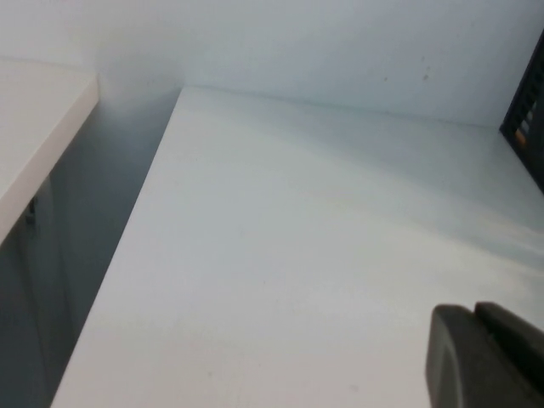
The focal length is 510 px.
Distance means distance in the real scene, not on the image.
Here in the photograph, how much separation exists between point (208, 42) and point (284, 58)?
0.274 feet

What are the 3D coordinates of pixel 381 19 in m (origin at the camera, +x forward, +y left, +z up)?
(0.533, -0.116, 0.198)

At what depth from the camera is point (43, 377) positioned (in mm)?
734

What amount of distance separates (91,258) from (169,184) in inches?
15.29

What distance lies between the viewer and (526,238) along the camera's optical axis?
44.4 centimetres

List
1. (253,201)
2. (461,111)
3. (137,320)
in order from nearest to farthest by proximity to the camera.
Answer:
(137,320) < (253,201) < (461,111)

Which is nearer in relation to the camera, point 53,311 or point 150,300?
point 150,300

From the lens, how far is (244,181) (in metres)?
0.452

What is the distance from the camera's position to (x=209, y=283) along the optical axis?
0.346 metres

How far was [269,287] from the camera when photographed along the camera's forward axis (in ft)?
1.150

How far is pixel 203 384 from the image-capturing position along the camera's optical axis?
0.930 ft

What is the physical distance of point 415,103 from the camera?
1.947 feet

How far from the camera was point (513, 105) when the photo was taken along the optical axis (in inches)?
23.12

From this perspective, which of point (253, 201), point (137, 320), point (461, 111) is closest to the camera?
point (137, 320)

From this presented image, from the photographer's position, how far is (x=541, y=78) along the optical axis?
54.1 centimetres

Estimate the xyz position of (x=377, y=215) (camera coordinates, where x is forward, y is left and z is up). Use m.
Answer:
(0.440, -0.093, -0.004)

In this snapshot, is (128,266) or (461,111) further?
(461,111)

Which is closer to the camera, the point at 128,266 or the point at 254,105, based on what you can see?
the point at 128,266

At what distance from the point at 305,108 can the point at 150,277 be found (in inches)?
12.55

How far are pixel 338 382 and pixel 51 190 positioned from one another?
0.516 metres

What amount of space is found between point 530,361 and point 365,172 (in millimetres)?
414

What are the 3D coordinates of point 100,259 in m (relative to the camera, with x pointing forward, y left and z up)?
(0.763, 0.249, -0.072)
